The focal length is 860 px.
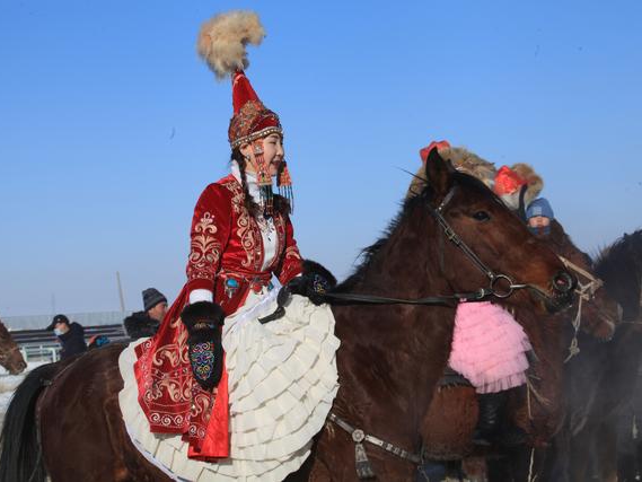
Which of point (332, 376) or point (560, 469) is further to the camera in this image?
point (560, 469)

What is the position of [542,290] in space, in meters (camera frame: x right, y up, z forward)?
(1.12, -0.25, 4.34)

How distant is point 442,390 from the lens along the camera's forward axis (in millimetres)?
7105

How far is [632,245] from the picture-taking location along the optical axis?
346 inches

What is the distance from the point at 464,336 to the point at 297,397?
2770 mm

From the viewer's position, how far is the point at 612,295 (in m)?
8.75

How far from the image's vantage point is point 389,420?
4568 mm

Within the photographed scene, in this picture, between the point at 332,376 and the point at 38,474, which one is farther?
the point at 38,474

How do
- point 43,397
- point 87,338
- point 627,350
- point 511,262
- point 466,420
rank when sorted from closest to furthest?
1. point 511,262
2. point 43,397
3. point 466,420
4. point 627,350
5. point 87,338

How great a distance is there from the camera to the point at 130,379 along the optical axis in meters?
5.11

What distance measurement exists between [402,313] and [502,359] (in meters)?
2.49

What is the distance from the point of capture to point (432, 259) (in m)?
4.64

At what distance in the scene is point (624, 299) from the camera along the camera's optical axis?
8.68m

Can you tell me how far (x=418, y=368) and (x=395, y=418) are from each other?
29cm

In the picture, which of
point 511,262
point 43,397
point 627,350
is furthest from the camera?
point 627,350

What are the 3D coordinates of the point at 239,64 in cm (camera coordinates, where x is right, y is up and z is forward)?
(-51, 110, 536)

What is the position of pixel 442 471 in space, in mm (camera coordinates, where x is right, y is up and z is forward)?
(1665, -3145, 11732)

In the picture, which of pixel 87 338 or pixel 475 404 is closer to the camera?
pixel 475 404

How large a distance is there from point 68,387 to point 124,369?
479 millimetres

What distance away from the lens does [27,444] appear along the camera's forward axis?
5.78 meters

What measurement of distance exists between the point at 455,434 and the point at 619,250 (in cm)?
302

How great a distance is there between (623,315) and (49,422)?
18.7 ft

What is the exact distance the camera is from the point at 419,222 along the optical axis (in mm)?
4693
